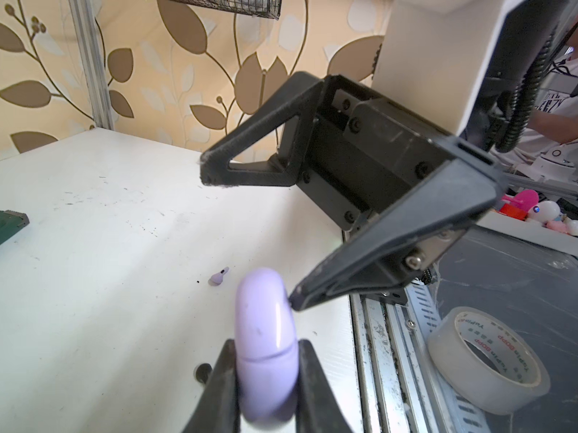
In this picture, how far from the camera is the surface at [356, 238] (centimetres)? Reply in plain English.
The surface at [356, 238] lies at roughly 8.6 centimetres from the camera.

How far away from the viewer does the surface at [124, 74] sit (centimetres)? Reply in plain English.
The estimated depth of the surface at [124, 74] from the camera is 64.3 centimetres.

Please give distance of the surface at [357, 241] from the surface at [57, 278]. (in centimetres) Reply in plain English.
Straight-line distance, the surface at [357, 241] to the surface at [57, 278]: 37.8 centimetres.

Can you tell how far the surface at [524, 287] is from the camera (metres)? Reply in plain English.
The surface at [524, 287] sits 0.473 metres from the camera.

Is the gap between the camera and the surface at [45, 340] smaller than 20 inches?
Yes

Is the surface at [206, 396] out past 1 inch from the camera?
Yes

